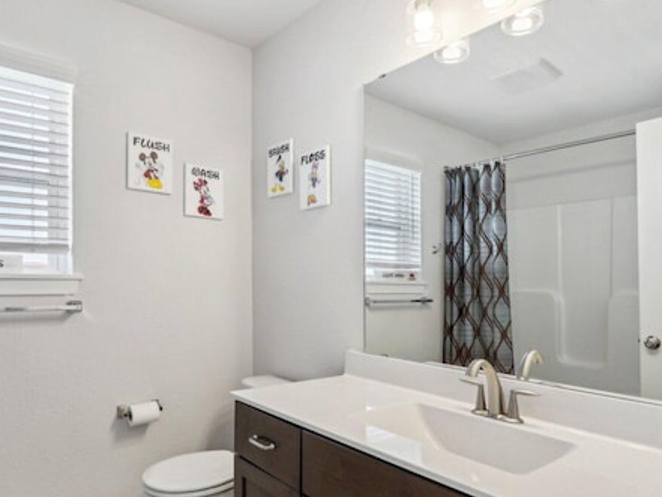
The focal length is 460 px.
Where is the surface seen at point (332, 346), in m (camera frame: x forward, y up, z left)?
(2.09, -0.45, -0.01)

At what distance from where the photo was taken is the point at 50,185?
6.60 ft

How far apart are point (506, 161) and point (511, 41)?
38cm

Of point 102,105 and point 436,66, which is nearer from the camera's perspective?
point 436,66

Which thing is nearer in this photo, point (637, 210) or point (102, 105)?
point (637, 210)

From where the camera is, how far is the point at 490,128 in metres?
1.59

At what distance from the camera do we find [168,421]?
7.39ft

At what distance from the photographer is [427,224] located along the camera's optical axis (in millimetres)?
1792

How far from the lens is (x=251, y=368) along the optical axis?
2599 mm

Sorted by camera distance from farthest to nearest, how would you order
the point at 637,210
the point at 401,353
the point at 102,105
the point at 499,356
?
the point at 102,105 > the point at 401,353 > the point at 499,356 > the point at 637,210

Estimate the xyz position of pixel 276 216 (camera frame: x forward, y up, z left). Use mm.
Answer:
(2445, 161, 285)

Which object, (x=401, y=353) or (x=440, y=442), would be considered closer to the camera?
(x=440, y=442)

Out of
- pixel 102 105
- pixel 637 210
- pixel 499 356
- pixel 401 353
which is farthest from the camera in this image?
pixel 102 105

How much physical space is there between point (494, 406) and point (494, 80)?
3.44ft

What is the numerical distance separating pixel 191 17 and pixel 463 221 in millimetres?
1720

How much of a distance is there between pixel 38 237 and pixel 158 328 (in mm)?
659

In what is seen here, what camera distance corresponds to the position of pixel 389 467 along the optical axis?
104 cm

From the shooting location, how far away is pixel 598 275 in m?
1.28

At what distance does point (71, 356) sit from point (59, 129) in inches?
39.3

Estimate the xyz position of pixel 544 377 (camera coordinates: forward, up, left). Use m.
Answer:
(1.36, -0.39, -0.63)

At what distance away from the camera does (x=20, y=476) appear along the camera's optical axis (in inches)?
73.0

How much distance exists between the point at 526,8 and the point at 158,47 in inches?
67.6

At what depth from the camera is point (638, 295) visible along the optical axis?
47.5 inches
